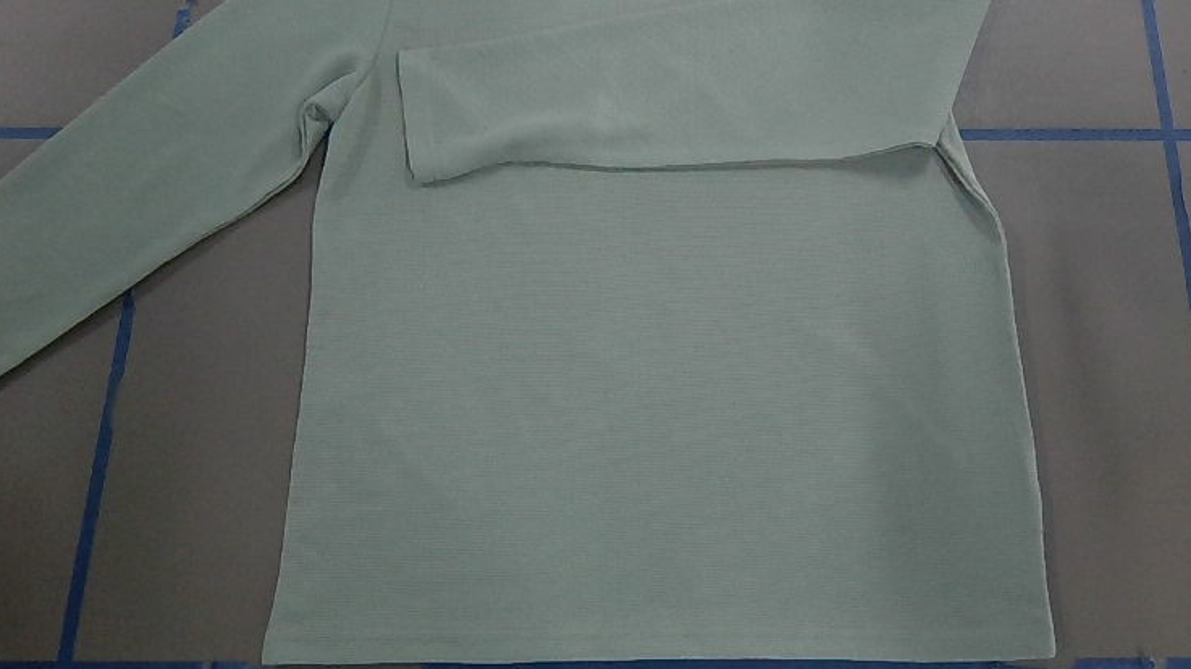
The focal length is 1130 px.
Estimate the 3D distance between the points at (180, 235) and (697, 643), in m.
0.49
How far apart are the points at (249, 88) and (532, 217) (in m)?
0.26
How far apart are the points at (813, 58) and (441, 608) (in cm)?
50.6
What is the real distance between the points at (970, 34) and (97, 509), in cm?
74.5
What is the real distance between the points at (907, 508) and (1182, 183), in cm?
34.6
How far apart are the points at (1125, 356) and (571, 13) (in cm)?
51.3
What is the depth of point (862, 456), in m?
0.81
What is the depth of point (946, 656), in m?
0.76
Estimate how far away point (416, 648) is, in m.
0.76
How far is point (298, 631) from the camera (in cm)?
75.3
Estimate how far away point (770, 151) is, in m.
0.89
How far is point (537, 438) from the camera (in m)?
0.81
